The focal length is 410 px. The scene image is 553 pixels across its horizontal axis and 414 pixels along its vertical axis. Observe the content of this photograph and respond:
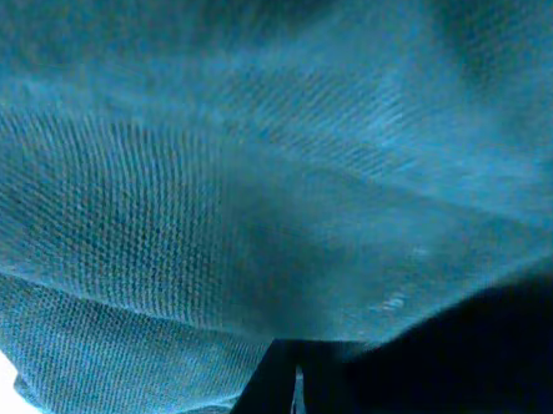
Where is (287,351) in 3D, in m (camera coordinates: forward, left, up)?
(0.082, -0.002, -0.029)

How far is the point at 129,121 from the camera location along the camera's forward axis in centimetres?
6.2

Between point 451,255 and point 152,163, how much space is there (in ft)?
0.18

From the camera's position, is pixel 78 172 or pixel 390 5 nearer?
pixel 390 5

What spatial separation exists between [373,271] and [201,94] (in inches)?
1.78

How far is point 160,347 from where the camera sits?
92 mm

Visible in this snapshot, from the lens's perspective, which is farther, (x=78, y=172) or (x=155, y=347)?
(x=155, y=347)

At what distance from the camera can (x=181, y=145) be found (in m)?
0.06

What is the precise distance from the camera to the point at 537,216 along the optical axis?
6.5cm

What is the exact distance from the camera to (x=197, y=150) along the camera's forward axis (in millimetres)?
64

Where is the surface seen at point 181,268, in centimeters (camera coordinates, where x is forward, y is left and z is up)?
(7.8, 1.8, -1.2)

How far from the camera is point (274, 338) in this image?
86mm

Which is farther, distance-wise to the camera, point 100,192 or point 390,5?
point 100,192

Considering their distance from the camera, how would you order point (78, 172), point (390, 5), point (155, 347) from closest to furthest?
point (390, 5)
point (78, 172)
point (155, 347)

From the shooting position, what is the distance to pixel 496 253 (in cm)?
7.0

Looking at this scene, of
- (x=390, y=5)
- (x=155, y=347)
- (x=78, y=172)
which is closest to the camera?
(x=390, y=5)

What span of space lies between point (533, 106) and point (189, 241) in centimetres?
5.9

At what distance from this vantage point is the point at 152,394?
0.10 meters

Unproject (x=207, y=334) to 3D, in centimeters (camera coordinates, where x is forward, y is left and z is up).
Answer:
(9.3, 1.5, -2.9)

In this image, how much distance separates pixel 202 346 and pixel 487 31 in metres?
0.08

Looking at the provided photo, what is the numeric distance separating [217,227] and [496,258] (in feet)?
0.17

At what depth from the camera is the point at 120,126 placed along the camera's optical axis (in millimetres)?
63
